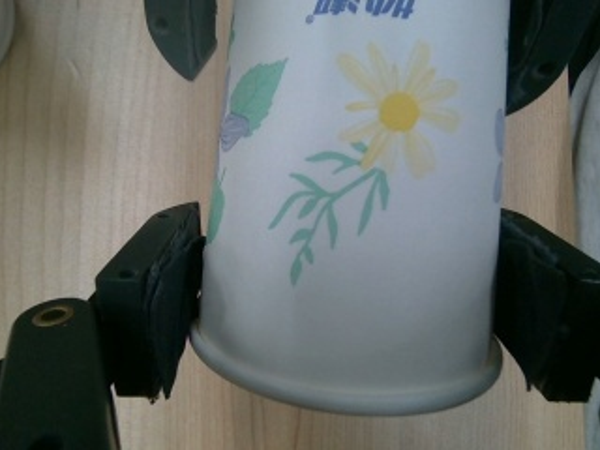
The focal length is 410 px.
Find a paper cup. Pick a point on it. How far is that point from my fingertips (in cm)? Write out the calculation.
Where the fingertips would meet: at (329, 248), depth ≈ 11.2 cm
Paper cup: at (344, 325), depth ≈ 5.9 cm
Forward = object depth - fingertip depth = 5.9 - 11.2 = -5.3 cm
Right of the fingertips ≈ -0.3 cm
Down from the fingertips ≈ 0.8 cm
Straight-line distance = sqrt(forward^2 + right^2 + down^2) = sqrt((-5.3)^2 + (-0.3)^2 + 0.8^2) = 5.4 cm
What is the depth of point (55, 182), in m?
0.15
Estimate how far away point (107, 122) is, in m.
0.15
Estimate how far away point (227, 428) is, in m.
0.15
